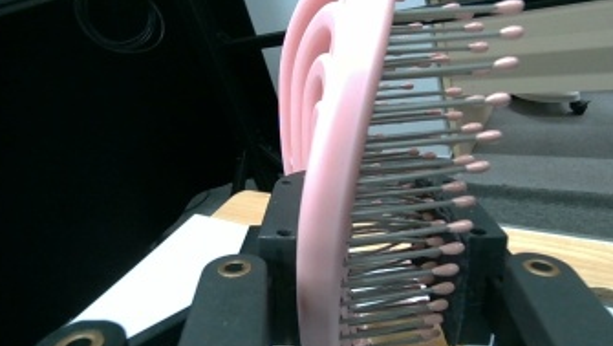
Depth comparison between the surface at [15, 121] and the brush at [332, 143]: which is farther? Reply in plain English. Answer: Of the surface at [15, 121] and the brush at [332, 143], the camera is farther from the surface at [15, 121].
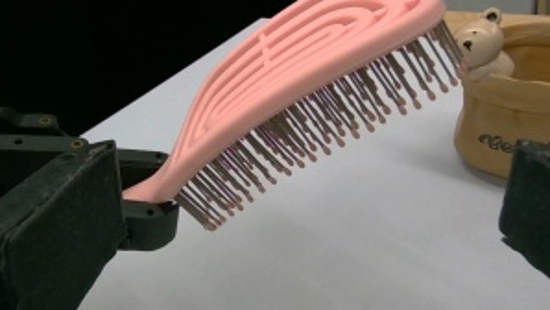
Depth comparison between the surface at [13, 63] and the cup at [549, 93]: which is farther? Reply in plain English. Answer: Of the surface at [13, 63] and the cup at [549, 93], the camera is farther from the surface at [13, 63].
